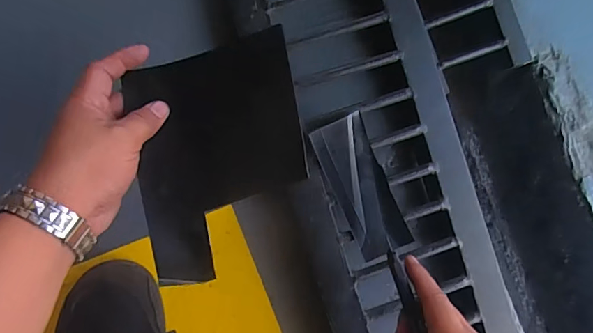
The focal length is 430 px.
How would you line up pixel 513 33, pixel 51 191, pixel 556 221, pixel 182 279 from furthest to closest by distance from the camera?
1. pixel 556 221
2. pixel 513 33
3. pixel 182 279
4. pixel 51 191

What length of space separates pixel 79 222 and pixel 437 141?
351mm

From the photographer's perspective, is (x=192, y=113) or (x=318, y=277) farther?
(x=318, y=277)

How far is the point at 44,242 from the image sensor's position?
0.273m

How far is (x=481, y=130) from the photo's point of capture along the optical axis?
0.612m

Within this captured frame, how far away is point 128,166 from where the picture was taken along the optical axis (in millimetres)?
313

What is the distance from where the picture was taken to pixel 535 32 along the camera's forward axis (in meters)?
0.521

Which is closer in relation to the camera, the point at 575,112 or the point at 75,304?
the point at 75,304

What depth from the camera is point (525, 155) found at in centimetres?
57.5

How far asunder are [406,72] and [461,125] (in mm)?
193

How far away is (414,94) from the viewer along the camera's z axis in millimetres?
465

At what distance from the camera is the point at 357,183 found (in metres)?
0.450

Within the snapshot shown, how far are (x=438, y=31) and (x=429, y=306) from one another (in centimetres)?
40.2

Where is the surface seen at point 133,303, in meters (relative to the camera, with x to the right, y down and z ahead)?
(-0.155, 0.131, 0.414)

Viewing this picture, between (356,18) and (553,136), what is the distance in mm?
290

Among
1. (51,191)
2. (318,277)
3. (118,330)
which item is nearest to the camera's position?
(51,191)

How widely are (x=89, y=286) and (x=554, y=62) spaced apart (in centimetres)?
57.0

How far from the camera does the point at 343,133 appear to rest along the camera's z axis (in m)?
0.445

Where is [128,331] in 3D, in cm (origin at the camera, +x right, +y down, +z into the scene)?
(-15.7, 15.3, 40.4)

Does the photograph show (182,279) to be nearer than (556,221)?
Yes

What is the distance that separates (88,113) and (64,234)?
0.088 meters

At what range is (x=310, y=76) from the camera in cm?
45.7

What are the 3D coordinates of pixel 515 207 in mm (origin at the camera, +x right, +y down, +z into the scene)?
(308, 57, 611)
